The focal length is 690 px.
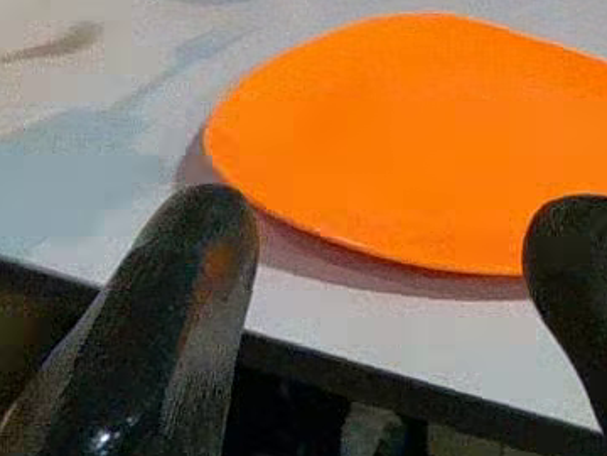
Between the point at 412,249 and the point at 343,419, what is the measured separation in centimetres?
52.2

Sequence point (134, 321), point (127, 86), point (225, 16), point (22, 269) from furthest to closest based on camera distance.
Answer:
point (225, 16) > point (127, 86) > point (22, 269) > point (134, 321)

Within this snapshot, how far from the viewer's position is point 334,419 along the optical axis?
0.714 metres

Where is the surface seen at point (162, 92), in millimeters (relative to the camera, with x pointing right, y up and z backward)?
(-72, 70, -353)

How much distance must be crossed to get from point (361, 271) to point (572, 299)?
0.483 feet

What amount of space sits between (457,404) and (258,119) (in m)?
0.162

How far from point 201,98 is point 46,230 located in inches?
4.62

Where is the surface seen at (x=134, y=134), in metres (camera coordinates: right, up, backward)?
(-0.078, 0.044, -0.318)

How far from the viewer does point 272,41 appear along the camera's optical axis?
0.406m

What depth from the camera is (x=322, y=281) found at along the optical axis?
232 mm

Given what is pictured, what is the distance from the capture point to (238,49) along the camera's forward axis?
39.4cm

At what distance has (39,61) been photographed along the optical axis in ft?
1.252

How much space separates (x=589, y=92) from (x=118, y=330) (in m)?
0.324

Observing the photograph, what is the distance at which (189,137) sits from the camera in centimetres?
31.4

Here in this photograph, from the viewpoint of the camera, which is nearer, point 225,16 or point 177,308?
point 177,308

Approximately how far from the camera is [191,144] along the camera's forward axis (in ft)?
1.012

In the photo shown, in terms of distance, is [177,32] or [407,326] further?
[177,32]

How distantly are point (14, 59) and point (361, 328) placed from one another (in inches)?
10.83

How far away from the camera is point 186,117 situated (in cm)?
32.9

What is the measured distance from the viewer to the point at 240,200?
0.097 m

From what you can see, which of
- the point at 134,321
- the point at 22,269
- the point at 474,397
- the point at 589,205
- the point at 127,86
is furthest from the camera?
the point at 127,86

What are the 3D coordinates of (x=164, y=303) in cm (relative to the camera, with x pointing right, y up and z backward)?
(-1.3, -0.7, -6.9)

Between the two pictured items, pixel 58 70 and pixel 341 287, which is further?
pixel 58 70
